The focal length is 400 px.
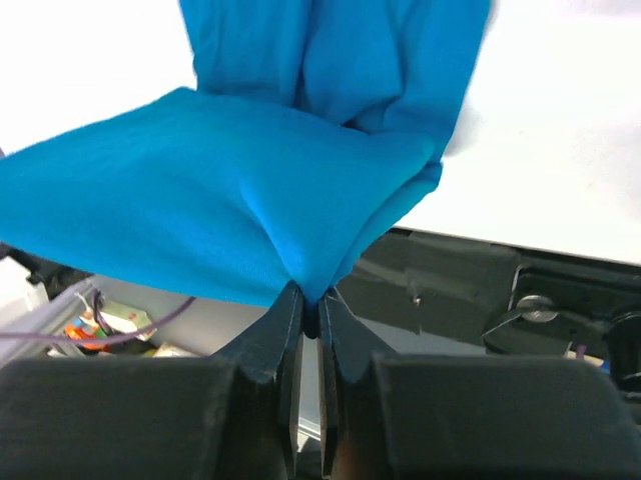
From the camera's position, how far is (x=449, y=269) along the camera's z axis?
0.351 meters

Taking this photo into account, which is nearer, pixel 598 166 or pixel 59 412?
pixel 59 412

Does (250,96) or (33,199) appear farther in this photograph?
(250,96)

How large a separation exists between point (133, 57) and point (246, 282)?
310 millimetres

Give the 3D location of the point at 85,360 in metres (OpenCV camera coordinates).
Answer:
(-0.020, 0.010, 0.033)

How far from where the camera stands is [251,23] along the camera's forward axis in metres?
0.275

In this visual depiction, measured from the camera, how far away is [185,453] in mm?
28

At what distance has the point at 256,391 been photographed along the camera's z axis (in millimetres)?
43

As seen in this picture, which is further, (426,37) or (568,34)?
(426,37)

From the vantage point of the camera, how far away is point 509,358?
1.31 inches

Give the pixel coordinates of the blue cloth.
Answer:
(250,190)

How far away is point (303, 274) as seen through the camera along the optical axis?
136 mm

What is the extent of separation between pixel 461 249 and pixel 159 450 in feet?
1.086

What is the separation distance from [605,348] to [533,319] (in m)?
0.052

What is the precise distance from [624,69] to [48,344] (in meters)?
0.876

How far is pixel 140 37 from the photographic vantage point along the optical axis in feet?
1.123

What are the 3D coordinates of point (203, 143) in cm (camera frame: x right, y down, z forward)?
(-6.6, -5.5, 22.8)

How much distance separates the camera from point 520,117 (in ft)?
0.803
